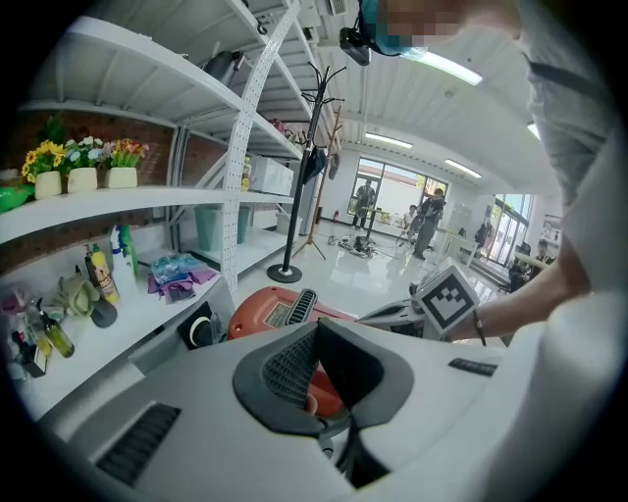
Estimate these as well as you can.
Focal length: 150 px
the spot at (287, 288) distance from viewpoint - 1.04 m
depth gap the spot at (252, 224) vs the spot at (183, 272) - 1.21 m
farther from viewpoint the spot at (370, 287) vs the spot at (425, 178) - the spot at (425, 178)
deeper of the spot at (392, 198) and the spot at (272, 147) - the spot at (392, 198)
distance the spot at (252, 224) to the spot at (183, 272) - 1.29 m
